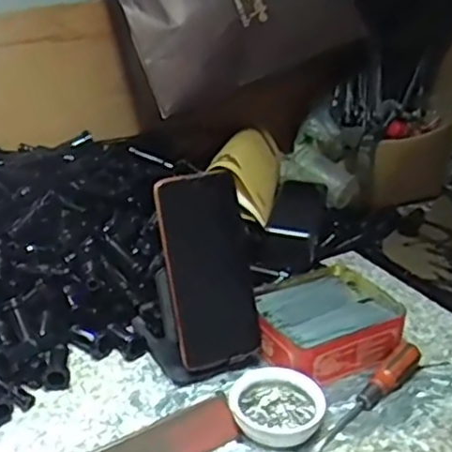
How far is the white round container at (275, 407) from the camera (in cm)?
54.7
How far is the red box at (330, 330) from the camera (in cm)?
62.1
